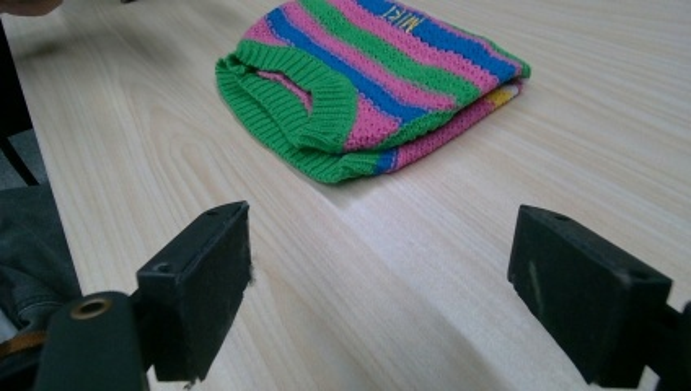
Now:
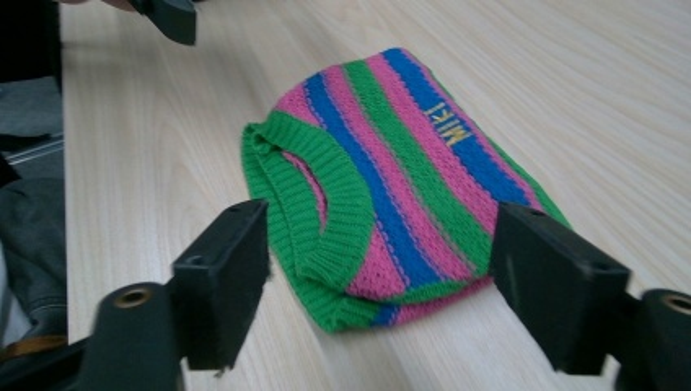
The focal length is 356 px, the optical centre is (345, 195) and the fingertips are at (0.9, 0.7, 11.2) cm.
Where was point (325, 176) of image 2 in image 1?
[302, 79]
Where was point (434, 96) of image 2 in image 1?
[385, 4]
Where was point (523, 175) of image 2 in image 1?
[478, 36]
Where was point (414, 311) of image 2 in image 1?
[412, 152]
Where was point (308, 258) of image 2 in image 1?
[303, 128]
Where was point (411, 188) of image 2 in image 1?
[383, 68]
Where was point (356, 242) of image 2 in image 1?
[345, 109]
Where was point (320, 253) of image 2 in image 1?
[313, 123]
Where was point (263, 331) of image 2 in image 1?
[272, 205]
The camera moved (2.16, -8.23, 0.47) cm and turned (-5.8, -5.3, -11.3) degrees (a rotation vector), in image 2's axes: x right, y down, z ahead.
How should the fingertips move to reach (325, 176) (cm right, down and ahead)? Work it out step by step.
In image 1: (302, 79)
Lens distortion: small
With the camera's turn undone = (302, 79) rotated by (5.8, 5.3, 11.3) degrees = (362, 35)
Parallax in y = 35 - 176 = -141 px
Pixels from centre = 35 - 195 = -160 px
Depth = (focal length * move down - pixels from centre * move ahead) / parallax = (356 * (-8.23) - (-160) * 0.47) / (-141) = (-2929.88 - (-75.2)) / (-141) = -2854.68 / (-141) = 20.2 cm
Right of the camera = (x - centre x) * depth / focal length = (325 - 345) * 20.2 / 356 = -1.1 cm
Down from the camera = (y - centre y) * depth / focal length = (176 - 195) * 20.2 / 356 = -1.1 cm
Offset = (right, down, depth) - fingertips = (-1.1, -1.1, 20.2) - (0.9, 0.7, 11.2) = (-2.0, -1.8, 9.0) cm
Is that point where the fingertips would close? no
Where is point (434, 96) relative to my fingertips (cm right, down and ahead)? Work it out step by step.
In image 1: (385, 4)
Lens distortion: small
With the camera's turn undone = (385, 4) rotated by (5.8, 5.3, 11.3) degrees = (466, -33)
Parallax in y = -33 - 96 = -129 px
Pixels from centre = -33 - 195 = -228 px
Depth = (focal length * move down - pixels from centre * move ahead) / parallax = (356 * (-8.23) - (-228) * 0.47) / (-129) = (-2929.88 - (-107.16)) / (-129) = -2822.72 / (-129) = 21.9 cm
Right of the camera = (x - centre x) * depth / focal length = (434 - 345) * 21.9 / 356 = 5.5 cm
Down from the camera = (y - centre y) * depth / focal length = (96 - 195) * 21.9 / 356 = -6.1 cm
Offset = (right, down, depth) - fingertips = (5.5, -6.1, 21.9) - (0.9, 0.7, 11.2) = (4.6, -6.8, 10.7) cm
Is that point where the fingertips would close? no
